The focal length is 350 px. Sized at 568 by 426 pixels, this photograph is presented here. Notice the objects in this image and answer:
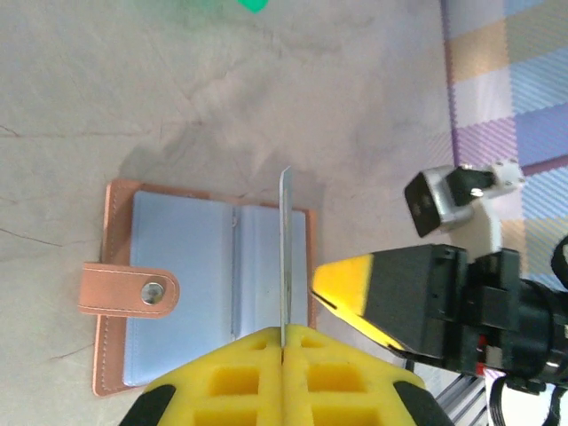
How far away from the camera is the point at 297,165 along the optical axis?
0.281 m

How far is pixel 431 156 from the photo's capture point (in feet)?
1.626

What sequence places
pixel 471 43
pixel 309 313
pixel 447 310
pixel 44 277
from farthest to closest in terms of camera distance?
pixel 471 43 > pixel 309 313 > pixel 447 310 > pixel 44 277

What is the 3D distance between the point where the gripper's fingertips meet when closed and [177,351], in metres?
0.111

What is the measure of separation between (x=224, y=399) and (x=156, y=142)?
166mm

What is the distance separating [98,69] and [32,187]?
6.8 centimetres

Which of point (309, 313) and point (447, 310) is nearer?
point (447, 310)

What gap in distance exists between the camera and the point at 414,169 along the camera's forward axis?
0.447 metres

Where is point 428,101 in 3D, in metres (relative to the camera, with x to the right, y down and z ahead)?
(0.218, -0.164, 0.506)

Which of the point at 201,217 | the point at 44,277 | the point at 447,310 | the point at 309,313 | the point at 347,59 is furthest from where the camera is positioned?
the point at 347,59

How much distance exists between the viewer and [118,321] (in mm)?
167

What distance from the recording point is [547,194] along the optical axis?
54.2 centimetres

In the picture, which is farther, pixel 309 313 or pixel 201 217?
pixel 309 313

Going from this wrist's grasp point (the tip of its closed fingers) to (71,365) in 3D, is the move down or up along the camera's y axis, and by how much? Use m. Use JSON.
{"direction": "down", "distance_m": 0.033}

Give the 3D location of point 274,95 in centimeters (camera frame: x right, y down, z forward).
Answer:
(-0.3, -9.2, 26.8)

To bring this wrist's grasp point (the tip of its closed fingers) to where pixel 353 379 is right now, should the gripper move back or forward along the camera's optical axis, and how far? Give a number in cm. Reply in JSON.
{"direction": "back", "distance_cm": 2.4}

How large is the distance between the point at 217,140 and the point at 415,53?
393 millimetres

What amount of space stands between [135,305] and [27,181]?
7.2 cm

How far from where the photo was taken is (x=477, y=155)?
615 millimetres

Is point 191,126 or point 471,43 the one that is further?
point 471,43

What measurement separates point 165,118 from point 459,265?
182 millimetres

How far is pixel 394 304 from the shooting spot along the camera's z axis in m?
0.182

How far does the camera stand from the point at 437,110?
53.1 cm

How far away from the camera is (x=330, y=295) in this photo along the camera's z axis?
0.658ft

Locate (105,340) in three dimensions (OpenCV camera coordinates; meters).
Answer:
(-0.082, 0.060, 0.164)

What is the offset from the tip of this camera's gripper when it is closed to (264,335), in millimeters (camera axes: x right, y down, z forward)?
(-4, -6, -9)

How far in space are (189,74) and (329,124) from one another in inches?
5.72
